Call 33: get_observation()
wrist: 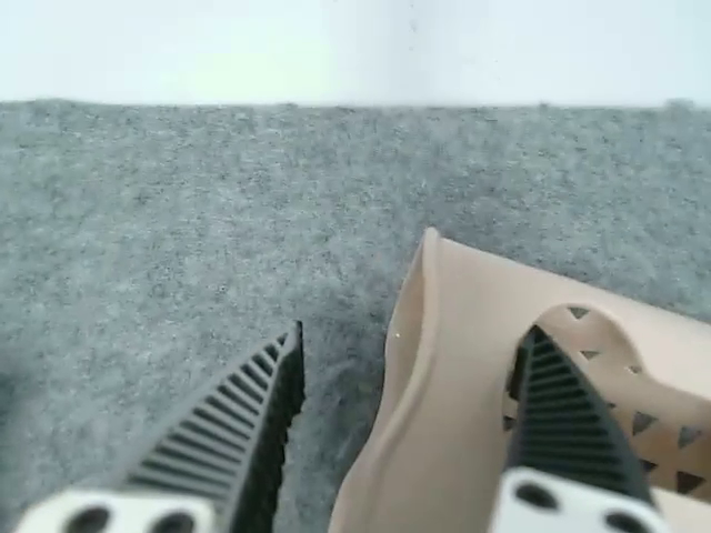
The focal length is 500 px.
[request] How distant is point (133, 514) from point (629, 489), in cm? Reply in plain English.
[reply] Point (629, 489) and point (133, 514) are 7.5 cm apart.
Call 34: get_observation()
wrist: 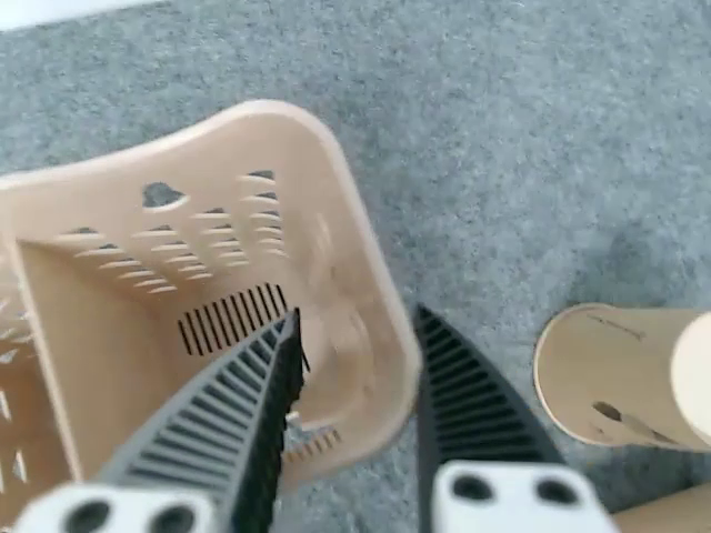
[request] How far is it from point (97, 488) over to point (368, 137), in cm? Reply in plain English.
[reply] As the crow flies, point (97, 488) to point (368, 137) is 22.4 cm.
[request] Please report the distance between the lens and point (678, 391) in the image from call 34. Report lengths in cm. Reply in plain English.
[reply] The distance between the camera and point (678, 391) in the image from call 34 comes out to 18.4 cm.
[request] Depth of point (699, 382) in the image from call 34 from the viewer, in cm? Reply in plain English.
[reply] The range from the camera to point (699, 382) in the image from call 34 is 18.5 cm.
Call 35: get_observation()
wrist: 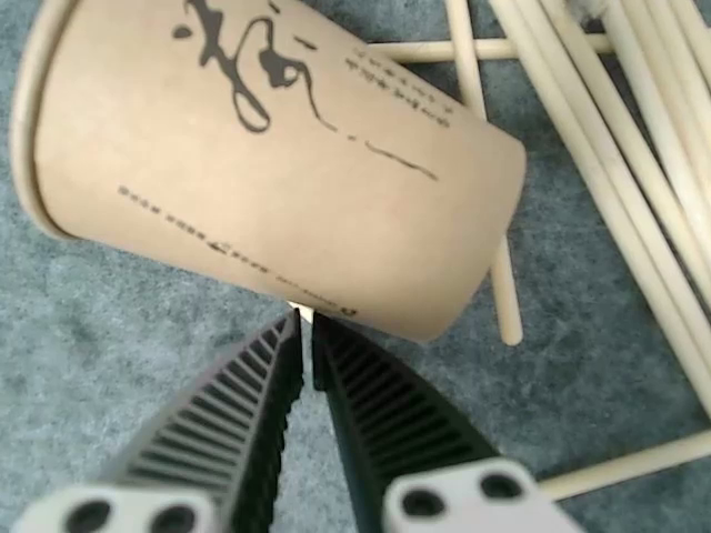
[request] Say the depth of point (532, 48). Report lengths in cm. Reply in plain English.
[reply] In camera coordinates, point (532, 48) has a depth of 12.8 cm.
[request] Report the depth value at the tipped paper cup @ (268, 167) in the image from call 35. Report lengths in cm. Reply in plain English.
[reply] Measured from the camera, the tipped paper cup @ (268, 167) in the image from call 35 is 8.9 cm away.
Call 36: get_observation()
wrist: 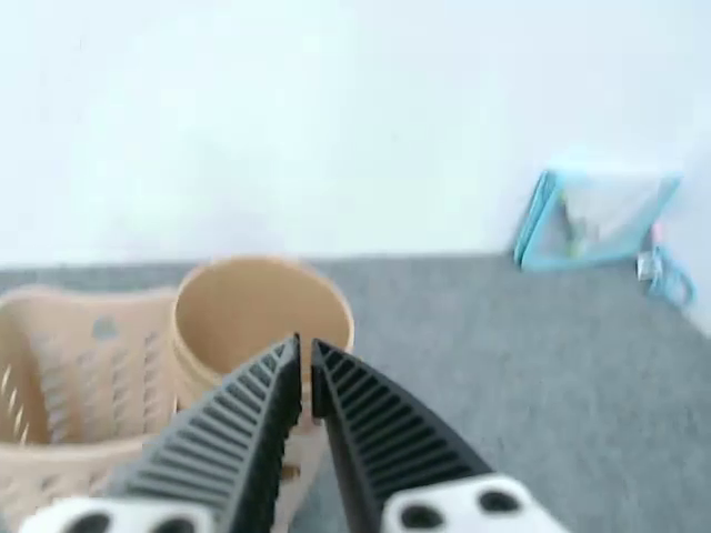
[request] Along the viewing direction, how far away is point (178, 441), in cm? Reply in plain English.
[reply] Looking through the camera, point (178, 441) is about 8.9 cm away.
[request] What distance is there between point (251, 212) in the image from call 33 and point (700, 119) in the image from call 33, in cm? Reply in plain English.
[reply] The Euclidean distance from point (251, 212) in the image from call 33 to point (700, 119) in the image from call 33 measures 20.9 cm.
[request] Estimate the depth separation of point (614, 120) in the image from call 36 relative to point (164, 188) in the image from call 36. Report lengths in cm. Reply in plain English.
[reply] Point (614, 120) in the image from call 36 is more remote from the camera than point (164, 188) in the image from call 36 by 10.6 cm.
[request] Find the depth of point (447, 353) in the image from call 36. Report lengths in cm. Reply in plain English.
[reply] The camera sees point (447, 353) in the image from call 36 at a depth of 45.8 cm.
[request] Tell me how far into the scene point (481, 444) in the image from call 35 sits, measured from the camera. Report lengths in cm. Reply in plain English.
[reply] Looking through the camera, point (481, 444) in the image from call 35 is about 8.6 cm away.
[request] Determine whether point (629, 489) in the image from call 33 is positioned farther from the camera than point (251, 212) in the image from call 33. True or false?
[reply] False.
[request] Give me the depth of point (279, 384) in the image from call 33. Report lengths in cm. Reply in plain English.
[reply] Point (279, 384) in the image from call 33 appears at a camera distance of 10.7 cm.
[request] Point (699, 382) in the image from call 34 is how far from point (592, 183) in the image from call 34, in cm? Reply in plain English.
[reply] As the crow flies, point (592, 183) in the image from call 34 to point (699, 382) in the image from call 34 is 12.5 cm.
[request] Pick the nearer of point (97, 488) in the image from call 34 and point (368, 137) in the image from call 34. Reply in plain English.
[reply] Of point (368, 137) in the image from call 34 and point (97, 488) in the image from call 34, the one nearer the lens is point (97, 488) in the image from call 34.
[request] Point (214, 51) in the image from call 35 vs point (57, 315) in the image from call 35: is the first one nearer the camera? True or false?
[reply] True.
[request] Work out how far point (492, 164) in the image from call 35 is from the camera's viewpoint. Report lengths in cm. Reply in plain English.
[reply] The range from the camera to point (492, 164) in the image from call 35 is 9.7 cm.
